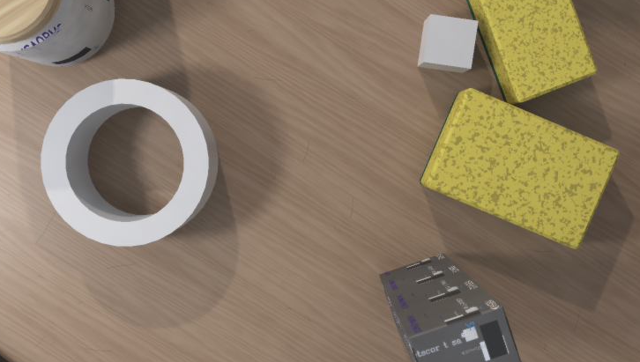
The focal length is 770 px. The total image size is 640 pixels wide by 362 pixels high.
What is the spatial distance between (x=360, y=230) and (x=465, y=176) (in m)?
0.086

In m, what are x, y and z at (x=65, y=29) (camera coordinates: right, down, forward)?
(-0.150, -0.089, 0.456)

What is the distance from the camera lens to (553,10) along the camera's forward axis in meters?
0.502

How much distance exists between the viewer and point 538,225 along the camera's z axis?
19.99 inches

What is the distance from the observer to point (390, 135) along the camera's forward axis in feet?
1.783

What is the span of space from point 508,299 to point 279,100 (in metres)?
0.214

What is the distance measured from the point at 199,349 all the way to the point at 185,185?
12.8cm

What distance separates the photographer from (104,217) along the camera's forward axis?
501mm

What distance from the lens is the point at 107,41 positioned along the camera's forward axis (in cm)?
54.0

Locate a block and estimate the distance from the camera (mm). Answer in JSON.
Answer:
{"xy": [448, 43], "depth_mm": 509}

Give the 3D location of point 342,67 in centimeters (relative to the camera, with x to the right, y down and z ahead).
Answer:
(1.6, -8.0, 54.1)

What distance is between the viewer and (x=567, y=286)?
0.549 m

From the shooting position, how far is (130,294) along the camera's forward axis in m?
0.548

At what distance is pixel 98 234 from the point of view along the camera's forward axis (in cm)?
49.8

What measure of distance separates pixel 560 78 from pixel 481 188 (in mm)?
88

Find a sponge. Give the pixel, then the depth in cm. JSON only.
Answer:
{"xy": [519, 167], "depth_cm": 50.6}
